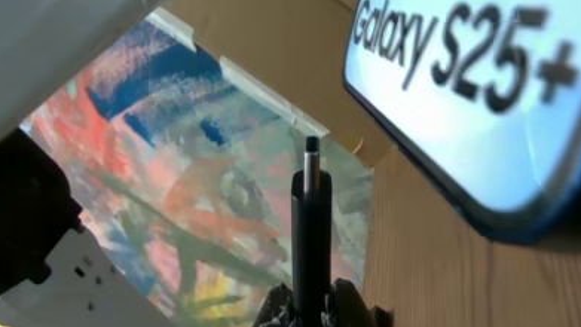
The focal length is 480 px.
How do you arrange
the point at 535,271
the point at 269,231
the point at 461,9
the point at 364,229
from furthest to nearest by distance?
1. the point at 269,231
2. the point at 364,229
3. the point at 535,271
4. the point at 461,9

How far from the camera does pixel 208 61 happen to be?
86.6cm

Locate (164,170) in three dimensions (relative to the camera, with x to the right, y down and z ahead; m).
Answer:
(-0.269, 0.013, 1.035)

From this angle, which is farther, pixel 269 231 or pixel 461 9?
pixel 269 231

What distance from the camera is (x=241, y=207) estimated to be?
1.054 meters

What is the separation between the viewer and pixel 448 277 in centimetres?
52.4

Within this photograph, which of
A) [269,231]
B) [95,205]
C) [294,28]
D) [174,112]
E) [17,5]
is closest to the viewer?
[17,5]

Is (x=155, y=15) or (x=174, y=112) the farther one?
(x=174, y=112)

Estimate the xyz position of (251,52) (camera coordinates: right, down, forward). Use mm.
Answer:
(-66, -191, 824)

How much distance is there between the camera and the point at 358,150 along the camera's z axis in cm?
89.6

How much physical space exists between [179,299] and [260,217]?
16.12 inches

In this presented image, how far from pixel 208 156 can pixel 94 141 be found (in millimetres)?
256

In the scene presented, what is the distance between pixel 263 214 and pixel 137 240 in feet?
1.155

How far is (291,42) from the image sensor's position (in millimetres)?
795

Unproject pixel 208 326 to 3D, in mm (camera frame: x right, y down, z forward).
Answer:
(-223, 445, 1341)

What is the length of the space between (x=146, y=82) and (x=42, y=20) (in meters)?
0.728

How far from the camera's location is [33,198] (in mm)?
320

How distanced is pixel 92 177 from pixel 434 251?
0.813 m

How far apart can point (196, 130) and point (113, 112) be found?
176 mm

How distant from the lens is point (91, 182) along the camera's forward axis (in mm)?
1104

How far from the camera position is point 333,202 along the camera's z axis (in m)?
0.984

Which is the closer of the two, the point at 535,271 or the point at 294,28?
the point at 535,271

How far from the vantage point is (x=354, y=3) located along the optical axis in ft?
2.411
